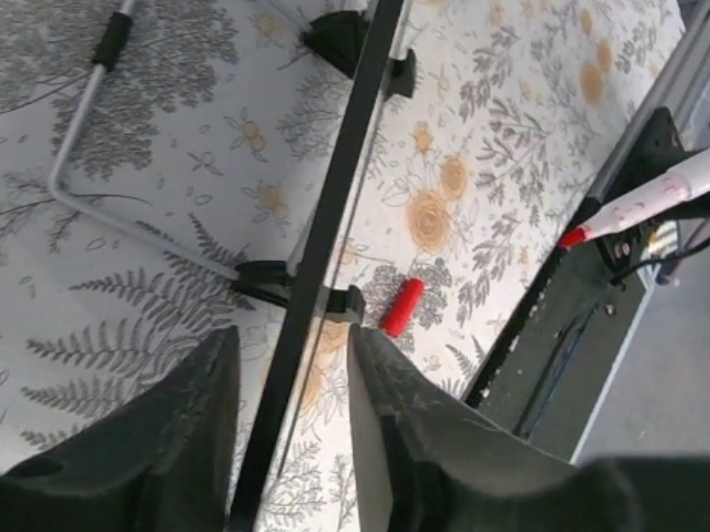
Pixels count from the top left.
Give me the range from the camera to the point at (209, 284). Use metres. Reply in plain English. In this image, the depth of the point at (209, 284) is roughly 0.324 m.
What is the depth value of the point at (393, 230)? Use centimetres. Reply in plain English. The camera is separated from the point at (393, 230) by 41.6 cm.
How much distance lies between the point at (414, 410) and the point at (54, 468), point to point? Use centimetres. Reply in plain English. As the crow flies, the point at (414, 410) to the point at (54, 468) is 4.8 cm.
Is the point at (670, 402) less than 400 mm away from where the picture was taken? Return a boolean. False
